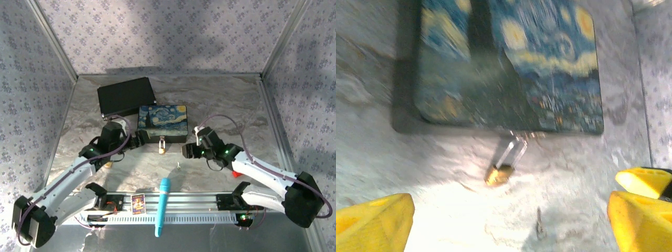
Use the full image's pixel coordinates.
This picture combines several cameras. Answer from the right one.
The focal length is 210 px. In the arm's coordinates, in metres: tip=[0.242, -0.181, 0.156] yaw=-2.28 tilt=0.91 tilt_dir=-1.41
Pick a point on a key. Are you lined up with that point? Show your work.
Key: pixel (540, 226)
Going straight down, the gripper lands at: (416, 184)
Offset right in the picture ≈ 0.177 m
Offset up in the picture ≈ -0.067 m
Picture right, in the arm's axes = (cos(yaw), sin(yaw)) = (cos(-2.28), sin(-2.28)) = (-0.651, -0.759)
Picture up, in the arm's axes = (-sin(yaw), cos(yaw)) = (0.759, -0.651)
Move = offset right × picture right + offset up × picture up = 0.177 × (-0.651, -0.759) + (-0.067) × (0.759, -0.651) = (-0.166, -0.091) m
Target = tip + move = (0.242, -0.181) + (-0.166, -0.091) = (0.076, -0.272) m
Distance to move = √((-0.166)² + (-0.091)²) = 0.189 m
Lined up (within 0.02 m)? 0.189 ≥ 0.02, so no
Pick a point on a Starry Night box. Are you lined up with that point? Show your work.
Starry Night box: pixel (509, 63)
Going straight down, the gripper lands at: (416, 184)
Offset right in the picture ≈ 0.045 m
Offset up in the picture ≈ 0.107 m
Picture right, in the arm's axes = (cos(yaw), sin(yaw)) = (cos(-2.28), sin(-2.28)) = (-0.651, -0.759)
Picture up, in the arm's axes = (-sin(yaw), cos(yaw)) = (0.759, -0.651)
Move = offset right × picture right + offset up × picture up = 0.045 × (-0.651, -0.759) + 0.107 × (0.759, -0.651) = (0.052, -0.104) m
Target = tip + move = (0.242, -0.181) + (0.052, -0.104) = (0.294, -0.285) m
Distance to move = √(0.052² + (-0.104)²) = 0.116 m
Lined up (within 0.02 m)? 0.116 ≥ 0.02, so no
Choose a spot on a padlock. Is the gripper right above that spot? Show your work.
Padlock: pixel (500, 173)
Going straight down, the gripper lands at: (416, 184)
Offset right in the picture ≈ 0.084 m
Offset up in the picture ≈ 0.011 m
Picture right, in the arm's axes = (cos(yaw), sin(yaw)) = (cos(-2.28), sin(-2.28)) = (-0.651, -0.759)
Picture up, in the arm's axes = (-sin(yaw), cos(yaw)) = (0.759, -0.651)
Move = offset right × picture right + offset up × picture up = 0.084 × (-0.651, -0.759) + 0.011 × (0.759, -0.651) = (-0.046, -0.071) m
Target = tip + move = (0.242, -0.181) + (-0.046, -0.071) = (0.196, -0.252) m
Distance to move = √((-0.046)² + (-0.071)²) = 0.085 m
Lined up (within 0.02 m)? 0.085 ≥ 0.02, so no
